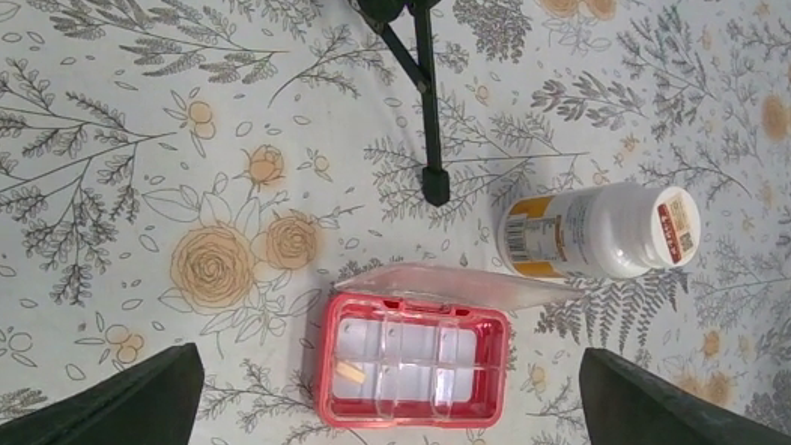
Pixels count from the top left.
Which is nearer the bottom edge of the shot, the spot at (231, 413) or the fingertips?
The spot at (231, 413) is nearer the bottom of the shot than the fingertips.
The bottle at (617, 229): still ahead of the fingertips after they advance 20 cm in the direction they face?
Nope.
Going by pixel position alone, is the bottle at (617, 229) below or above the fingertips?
The bottle at (617, 229) appears above the fingertips in the picture.
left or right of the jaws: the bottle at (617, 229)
Relative to my fingers, the bottle at (617, 229) is on my right.
